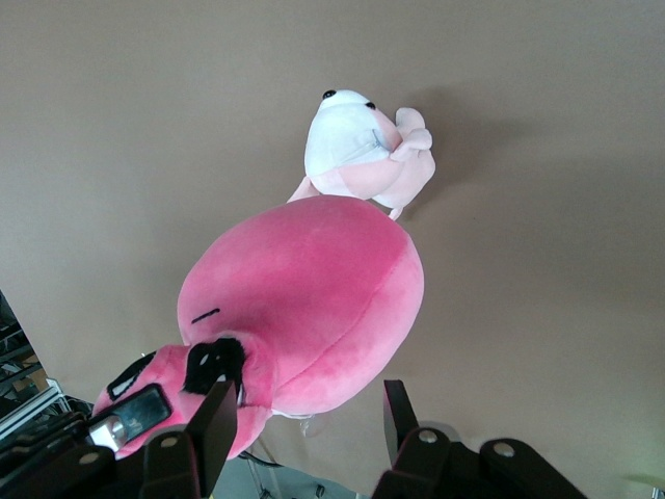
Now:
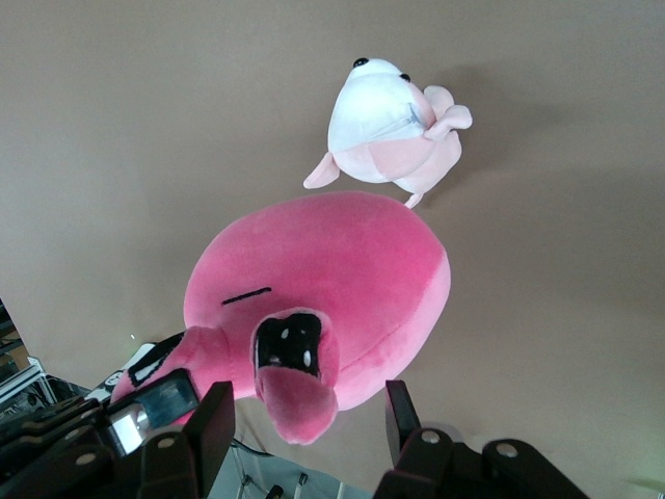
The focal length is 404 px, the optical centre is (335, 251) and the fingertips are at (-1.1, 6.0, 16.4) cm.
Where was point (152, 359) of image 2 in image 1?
[128, 376]
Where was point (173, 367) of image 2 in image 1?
[145, 382]
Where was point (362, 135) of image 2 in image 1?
[332, 161]
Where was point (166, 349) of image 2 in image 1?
[140, 367]
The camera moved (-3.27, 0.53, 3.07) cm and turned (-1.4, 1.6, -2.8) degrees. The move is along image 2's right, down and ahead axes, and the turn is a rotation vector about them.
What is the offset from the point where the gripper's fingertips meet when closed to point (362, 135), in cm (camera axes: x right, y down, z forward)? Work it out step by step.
In image 1: (332, 161)
Lens distortion: small
With the camera's turn undone = (332, 161) rotated by (1.4, -1.6, 2.8) degrees = (325, 150)
Parallax in x = 325 − 362 = -37 px
Pixels from centre = 325 − 335 = -10 px
Depth = (focal length × move right − pixels from centre × move ahead) / parallax = (404 × (-3.27) − (-10) × 3.07) / (-37) = (-1321.08 − (-30.7)) / (-37) = -1290.38 / (-37) = 34.9 cm
Right of the camera = (x − centre x) × depth / focal length = (362 − 335) × 34.9 / 404 = 2.3 cm
Down from the camera = (y − centre y) × depth / focal length = (135 − 251) × 34.9 / 404 = -10.0 cm
From the fingertips = (right, down, depth) − fingertips = (2.3, -10.0, 34.9) − (-1.1, 6.0, 16.4) = (3.4, -16.0, 18.5) cm
Would closing now pinch that exact spot? no
